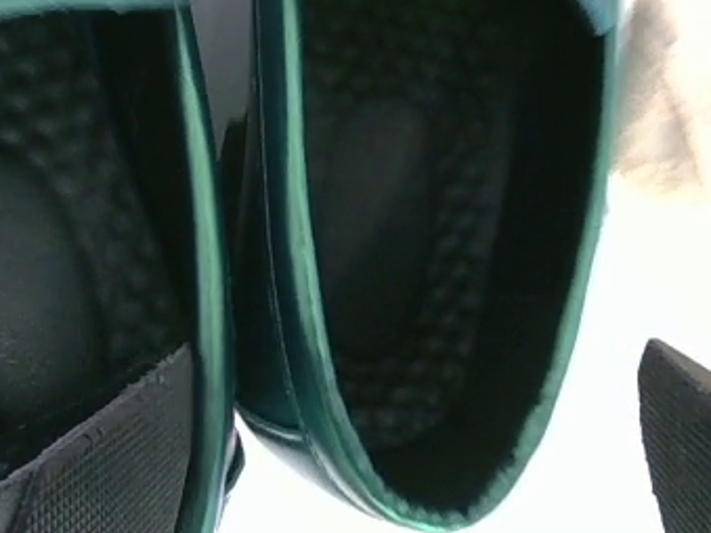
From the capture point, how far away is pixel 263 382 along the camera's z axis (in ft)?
0.557

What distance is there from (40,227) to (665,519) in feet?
0.476

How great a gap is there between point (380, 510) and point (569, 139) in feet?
0.313

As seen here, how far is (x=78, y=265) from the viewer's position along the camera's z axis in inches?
7.64

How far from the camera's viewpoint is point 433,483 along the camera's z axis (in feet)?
0.553

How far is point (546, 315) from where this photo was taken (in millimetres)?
182

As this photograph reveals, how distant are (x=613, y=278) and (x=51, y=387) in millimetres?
187

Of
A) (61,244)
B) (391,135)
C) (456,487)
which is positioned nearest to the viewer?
(456,487)

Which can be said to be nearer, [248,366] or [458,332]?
[248,366]

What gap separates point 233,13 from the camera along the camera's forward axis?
0.224m

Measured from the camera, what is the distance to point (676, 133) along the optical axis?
207 millimetres

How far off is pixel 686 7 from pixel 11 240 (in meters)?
0.173

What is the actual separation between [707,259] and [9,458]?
0.266m

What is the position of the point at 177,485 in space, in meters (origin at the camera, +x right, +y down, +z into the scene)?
(-0.029, 0.036, 0.137)

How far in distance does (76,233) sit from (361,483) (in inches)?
3.56

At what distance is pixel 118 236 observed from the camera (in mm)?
195

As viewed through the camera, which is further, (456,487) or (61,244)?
(61,244)

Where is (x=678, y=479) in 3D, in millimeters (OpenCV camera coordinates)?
(48, 32, 119)

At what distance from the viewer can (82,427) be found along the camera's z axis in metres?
0.106

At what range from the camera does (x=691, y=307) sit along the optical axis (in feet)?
0.986

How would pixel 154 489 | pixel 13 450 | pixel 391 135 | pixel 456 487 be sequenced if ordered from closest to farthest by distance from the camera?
pixel 13 450 → pixel 154 489 → pixel 456 487 → pixel 391 135

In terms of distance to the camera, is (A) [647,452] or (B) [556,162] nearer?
(A) [647,452]

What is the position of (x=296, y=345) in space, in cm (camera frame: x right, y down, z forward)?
(-1.1, 1.5, 15.3)
